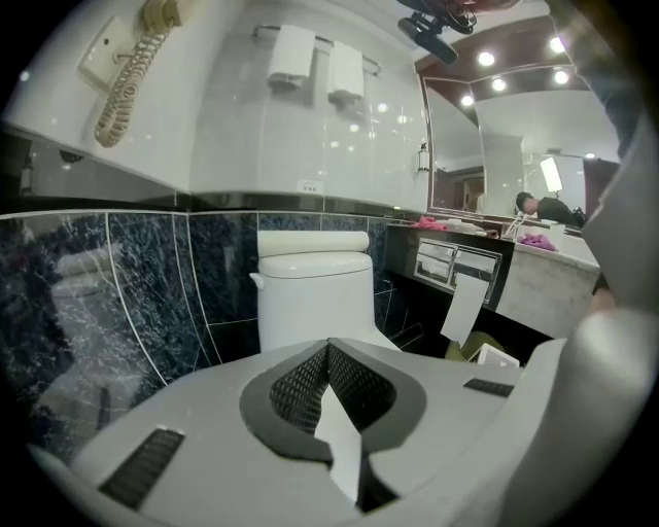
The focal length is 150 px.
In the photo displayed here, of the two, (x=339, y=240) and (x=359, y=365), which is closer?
(x=359, y=365)

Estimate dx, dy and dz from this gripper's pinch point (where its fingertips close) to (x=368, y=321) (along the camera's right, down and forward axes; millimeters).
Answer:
(141, 166, 424)

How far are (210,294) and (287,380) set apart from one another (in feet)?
1.834

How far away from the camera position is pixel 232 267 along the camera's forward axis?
0.481 m

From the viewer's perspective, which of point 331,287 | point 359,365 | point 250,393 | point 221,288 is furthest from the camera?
point 221,288

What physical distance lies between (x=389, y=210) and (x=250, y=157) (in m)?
0.632

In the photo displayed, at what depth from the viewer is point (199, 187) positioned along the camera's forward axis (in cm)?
37.6

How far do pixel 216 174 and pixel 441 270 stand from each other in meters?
0.836

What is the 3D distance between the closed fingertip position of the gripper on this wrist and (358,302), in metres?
0.392

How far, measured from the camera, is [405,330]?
1.090m

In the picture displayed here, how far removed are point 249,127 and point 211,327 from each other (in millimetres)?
725

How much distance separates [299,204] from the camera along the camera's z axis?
1.729 ft

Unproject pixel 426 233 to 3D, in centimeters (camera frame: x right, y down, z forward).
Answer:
(39.4, -11.1, 55.0)

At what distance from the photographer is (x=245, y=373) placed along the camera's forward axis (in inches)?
2.48

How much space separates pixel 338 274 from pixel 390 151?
67.1 cm

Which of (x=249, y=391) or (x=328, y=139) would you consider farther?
(x=328, y=139)

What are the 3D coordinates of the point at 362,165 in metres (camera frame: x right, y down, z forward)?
(0.153, -0.410, 0.596)

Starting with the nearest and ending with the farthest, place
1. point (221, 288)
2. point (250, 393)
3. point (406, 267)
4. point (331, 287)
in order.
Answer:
point (250, 393) < point (331, 287) < point (221, 288) < point (406, 267)

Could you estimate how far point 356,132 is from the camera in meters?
0.543

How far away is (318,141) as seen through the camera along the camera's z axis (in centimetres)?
49.5

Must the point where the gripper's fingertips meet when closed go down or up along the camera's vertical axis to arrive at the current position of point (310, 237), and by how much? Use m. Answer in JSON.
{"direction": "up", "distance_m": 0.134}

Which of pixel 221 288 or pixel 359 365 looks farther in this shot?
pixel 221 288

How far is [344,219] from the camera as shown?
24.48 inches

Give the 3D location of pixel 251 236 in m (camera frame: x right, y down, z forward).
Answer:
(-0.250, -0.083, 0.487)

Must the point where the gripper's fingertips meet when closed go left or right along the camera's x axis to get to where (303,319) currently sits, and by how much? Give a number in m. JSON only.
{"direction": "left", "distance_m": 0.074}

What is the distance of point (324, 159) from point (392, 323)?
3.389ft

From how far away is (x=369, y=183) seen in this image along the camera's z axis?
63.1cm
